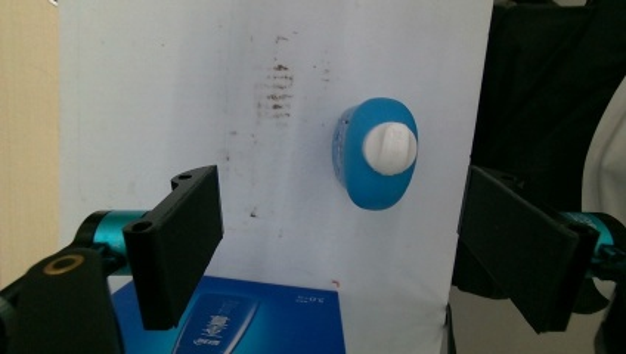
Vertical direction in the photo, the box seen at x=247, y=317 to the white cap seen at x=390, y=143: up.
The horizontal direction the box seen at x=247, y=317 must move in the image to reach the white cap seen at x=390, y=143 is right.
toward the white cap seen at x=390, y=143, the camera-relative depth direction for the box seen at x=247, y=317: closer
